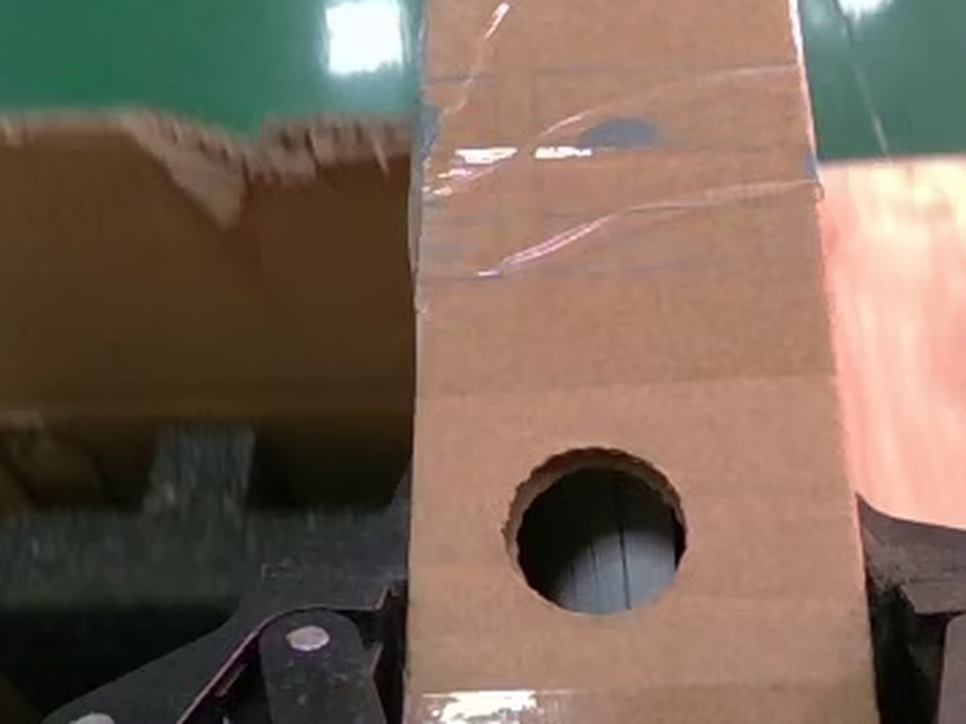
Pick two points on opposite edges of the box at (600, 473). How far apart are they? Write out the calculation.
True span ≈ 4.8 cm
Endpoints: (417, 476), (847, 471)
Apparent span = √((847 - 417)² + (476 - 471)²) = 430 px
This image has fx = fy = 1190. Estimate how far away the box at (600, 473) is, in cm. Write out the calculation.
Distance = focal length × true span / apparent span = 1190 × 4.8 / 430 = 13.3 cm
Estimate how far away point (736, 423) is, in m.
0.134
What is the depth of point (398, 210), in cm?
39.0
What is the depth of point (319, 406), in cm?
48.9
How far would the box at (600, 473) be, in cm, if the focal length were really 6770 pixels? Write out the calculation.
Distance = focal length × true span / apparent span = 6770 × 4.8 / 430 = 75.6 cm
